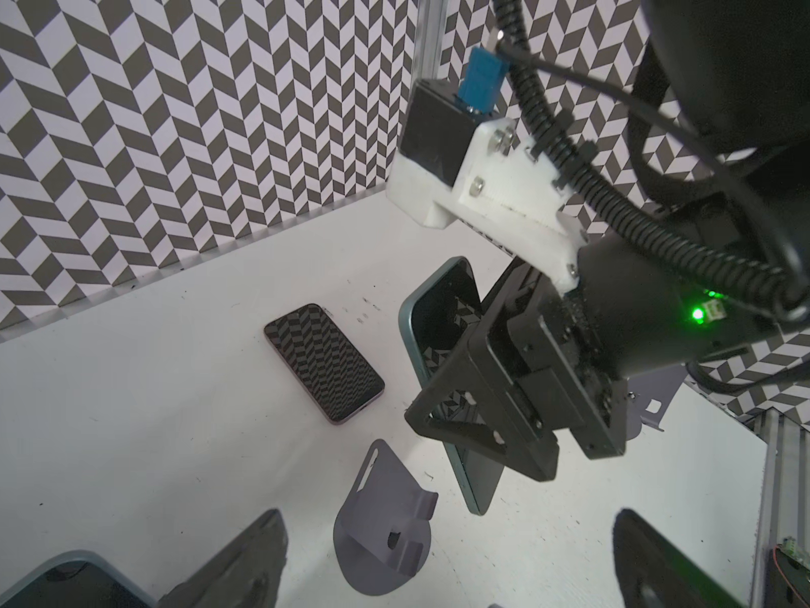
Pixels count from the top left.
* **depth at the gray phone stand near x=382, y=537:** 9.2 in
